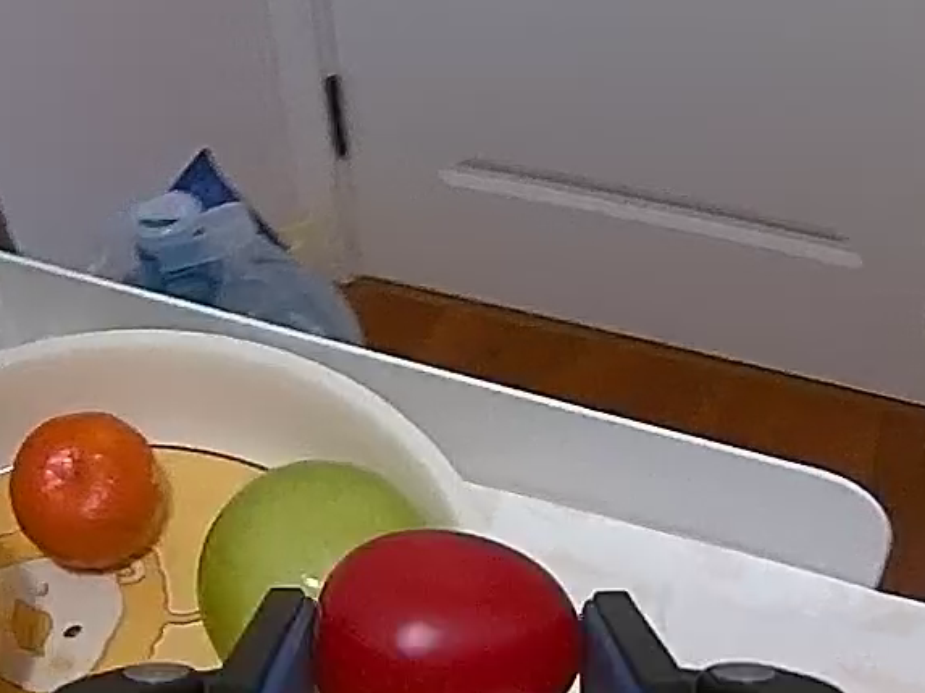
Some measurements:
To swap the orange @ (86, 482) and the green apple, which way should someone at the camera slide the orange @ (86, 482), right or left?
Answer:
right
Two claims: the green apple is to the left of the red oval tomato @ (444, 642), or the green apple is to the right of the red oval tomato @ (444, 642), from the camera's view. Which direction appears in the false claim: left or right?
Answer:
right
If a second camera were placed far out along the first camera's view direction, facing back at it, which object would it see as closer, the green apple or the red oval tomato @ (444, 642)?
Answer:
the green apple
If the orange @ (86, 482) is to end up where the red oval tomato @ (444, 642) is now, must it go left or right in the camera view?
Answer:
right
First claim: the red oval tomato @ (444, 642) is closer to the camera than the orange @ (86, 482). Second claim: the orange @ (86, 482) is closer to the camera than the red oval tomato @ (444, 642). Which should be accepted, the first claim or the second claim?
Answer:
the first claim
